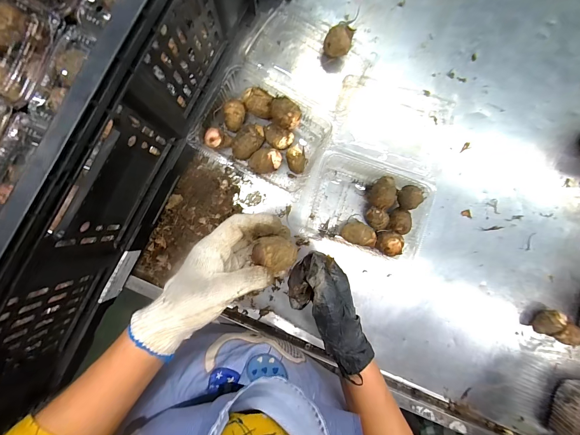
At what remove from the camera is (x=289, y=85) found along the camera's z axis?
1.424 ft

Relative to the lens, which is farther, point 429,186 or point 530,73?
point 530,73

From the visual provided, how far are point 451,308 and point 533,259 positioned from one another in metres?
0.16

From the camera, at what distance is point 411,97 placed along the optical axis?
443 millimetres

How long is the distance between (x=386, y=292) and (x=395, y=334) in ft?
0.24

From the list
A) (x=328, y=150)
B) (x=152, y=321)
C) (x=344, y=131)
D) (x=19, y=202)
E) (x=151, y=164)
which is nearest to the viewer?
(x=19, y=202)

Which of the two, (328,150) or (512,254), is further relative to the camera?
(512,254)

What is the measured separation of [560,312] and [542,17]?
1.553 ft

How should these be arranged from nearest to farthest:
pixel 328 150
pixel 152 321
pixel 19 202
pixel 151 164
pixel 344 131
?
pixel 19 202, pixel 152 321, pixel 151 164, pixel 328 150, pixel 344 131

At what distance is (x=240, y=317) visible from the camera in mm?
440

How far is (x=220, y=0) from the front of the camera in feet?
1.00

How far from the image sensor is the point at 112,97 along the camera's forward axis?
0.686ft

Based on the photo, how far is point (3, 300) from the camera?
20.8cm

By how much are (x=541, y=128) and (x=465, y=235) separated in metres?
0.22

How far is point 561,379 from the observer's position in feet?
1.52

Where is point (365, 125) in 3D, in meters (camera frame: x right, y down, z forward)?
(0.121, -0.147, 0.442)

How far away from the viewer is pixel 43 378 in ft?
1.09

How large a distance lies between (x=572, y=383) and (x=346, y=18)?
2.252 ft

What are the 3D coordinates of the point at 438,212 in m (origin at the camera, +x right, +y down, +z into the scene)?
(0.244, -0.009, 0.455)

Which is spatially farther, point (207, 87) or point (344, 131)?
point (344, 131)

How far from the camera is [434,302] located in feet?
1.51

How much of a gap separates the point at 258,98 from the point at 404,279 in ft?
1.19

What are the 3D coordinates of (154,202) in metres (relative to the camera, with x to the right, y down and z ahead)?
(-0.184, -0.020, 0.377)
